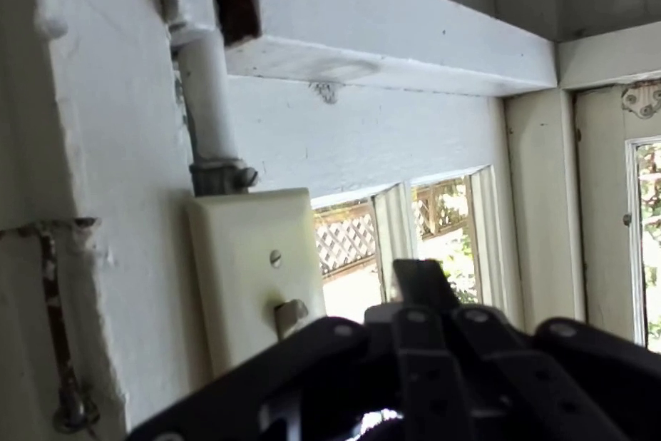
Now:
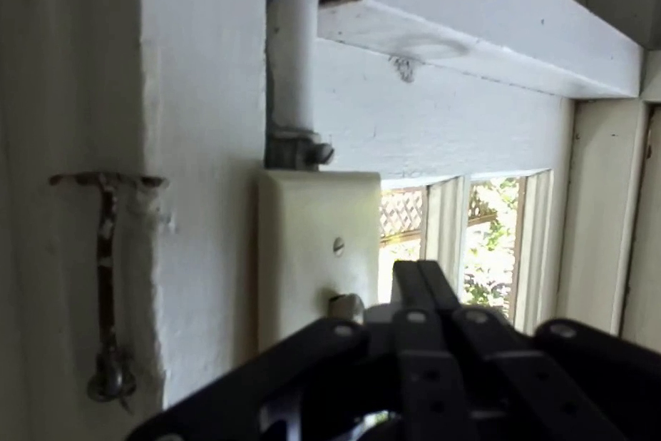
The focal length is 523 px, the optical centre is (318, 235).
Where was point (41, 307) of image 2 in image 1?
[2, 357]
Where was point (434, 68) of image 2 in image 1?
[355, 87]
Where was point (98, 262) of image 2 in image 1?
[46, 302]
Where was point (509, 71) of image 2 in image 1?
[426, 80]
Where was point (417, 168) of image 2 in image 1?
[355, 180]
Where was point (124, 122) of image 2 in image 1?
[52, 173]
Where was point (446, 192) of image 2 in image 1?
[389, 200]
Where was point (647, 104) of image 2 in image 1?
[567, 92]
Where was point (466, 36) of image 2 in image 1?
[369, 55]
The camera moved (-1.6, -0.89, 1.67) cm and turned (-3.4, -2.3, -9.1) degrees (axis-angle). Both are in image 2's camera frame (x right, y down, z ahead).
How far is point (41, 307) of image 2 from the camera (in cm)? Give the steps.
Same point in image 1: (2, 357)
Lens distortion: small
Without the rotation = (2, 357) rotated by (3.4, 2.3, 9.1) degrees = (20, 274)
Shift in y = 274 - 307 = -33 px
Pixels from centre = 274 - 235 = 39 px
Depth = (focal length · move down - pixels from centre · move ahead) / shift = (523 · (-0.89) - 39 · 1.67) / (-33) = (-465.47 - 65.13) / (-33) = -530.6 / (-33) = 16.1 cm
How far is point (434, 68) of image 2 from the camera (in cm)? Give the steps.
Same point in image 1: (355, 87)
Lens distortion: small
Without the rotation = (355, 87) rotated by (3.4, 2.3, 9.1) degrees = (403, 62)
Shift in x = 403 - 434 = -31 px
Pixels from centre = 403 - 318 = 85 px
Depth = (focal length · move right - pixels from centre · move ahead) / shift = (523 · (-1.6) - 85 · 1.67) / (-31) = (-836.8 - 141.95) / (-31) = -978.75 / (-31) = 31.6 cm
